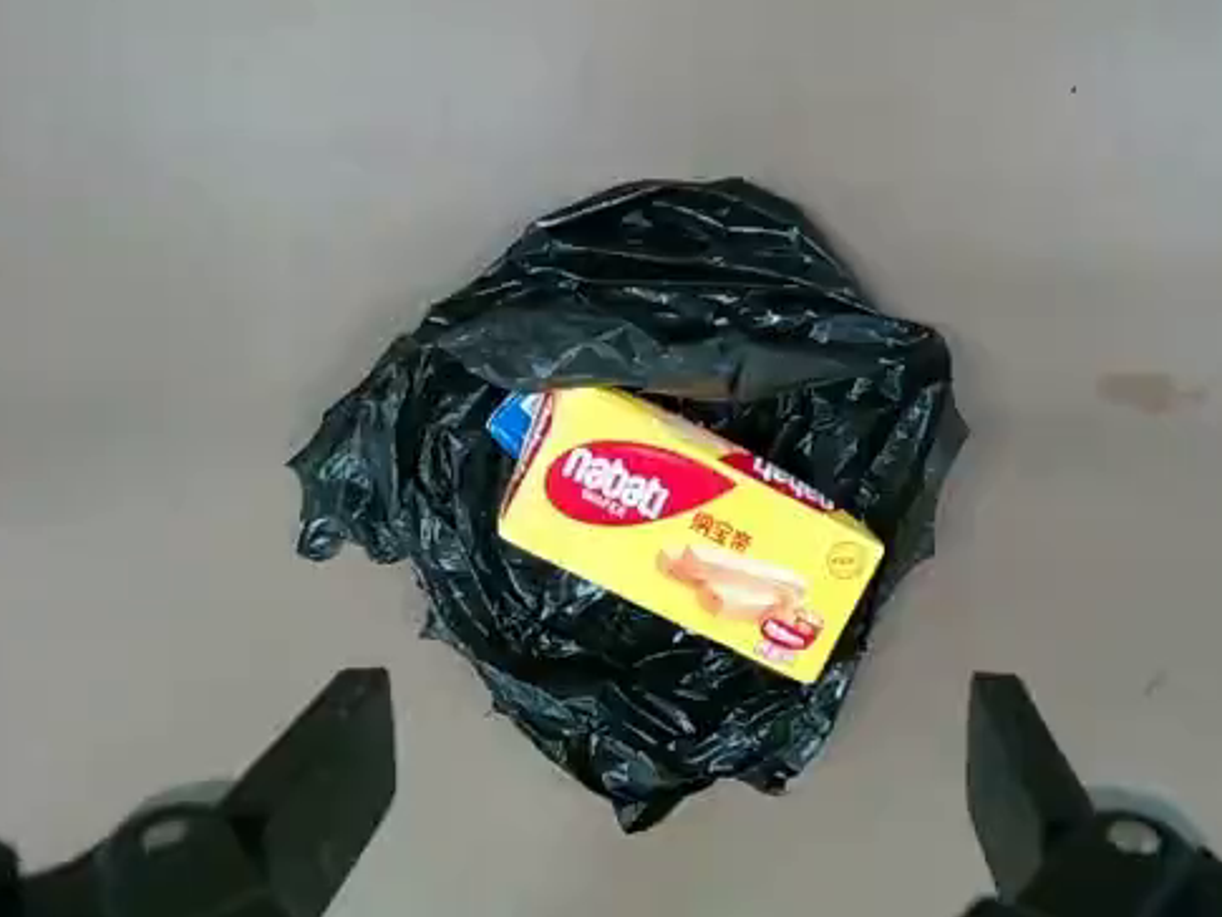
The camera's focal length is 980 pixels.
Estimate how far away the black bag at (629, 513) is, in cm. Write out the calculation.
Physical size ≈ 33.4 cm
Endpoints: (486, 683), (841, 264)
Apparent size = √((841 − 486)² + (683 − 264)²) = 549 px
Distance from the camera = focal length × physical size ÷ apparent size = 980 × 33.4 ÷ 549 = 59.6 cm
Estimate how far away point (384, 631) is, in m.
0.65
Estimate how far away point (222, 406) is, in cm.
61.9
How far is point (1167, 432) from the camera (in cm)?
62.9
